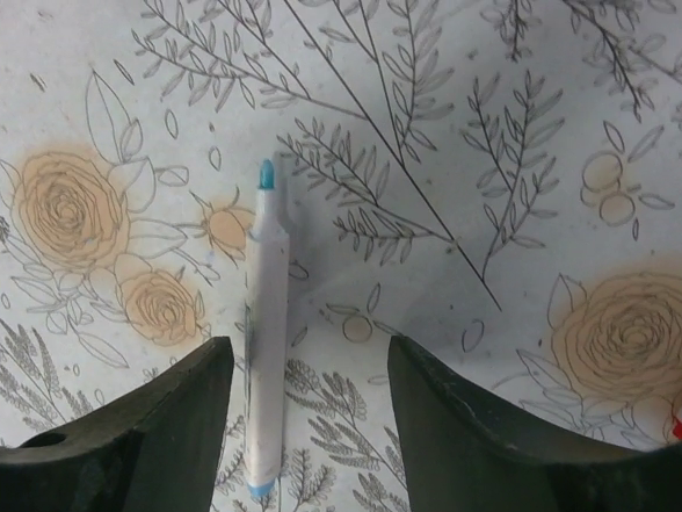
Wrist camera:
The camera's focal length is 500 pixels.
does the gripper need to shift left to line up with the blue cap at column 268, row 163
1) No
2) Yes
2
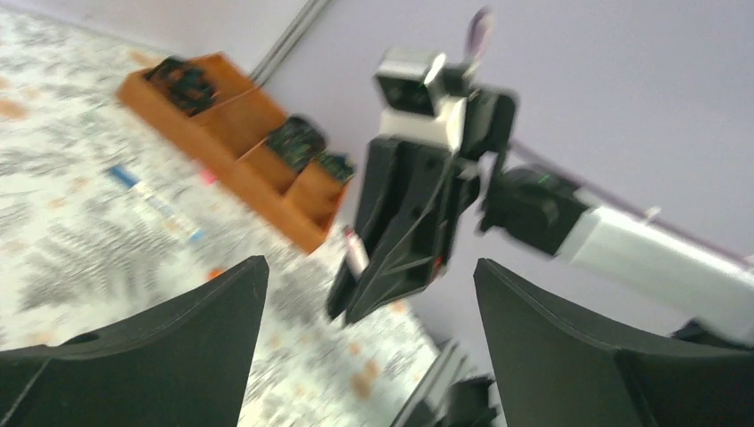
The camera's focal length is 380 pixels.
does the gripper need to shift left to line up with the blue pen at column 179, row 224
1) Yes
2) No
1
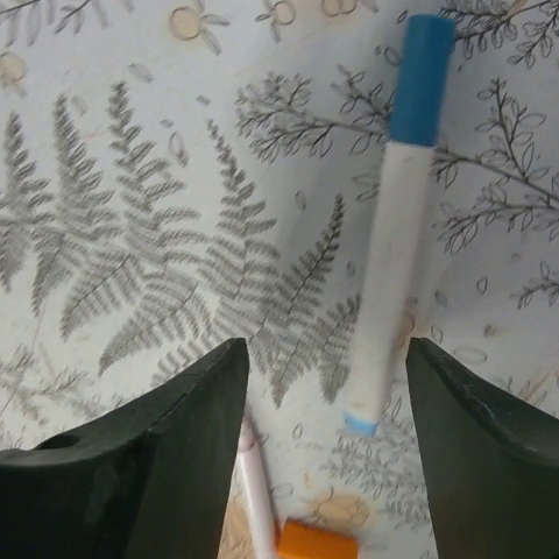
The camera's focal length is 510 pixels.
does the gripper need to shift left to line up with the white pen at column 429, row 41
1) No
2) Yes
1
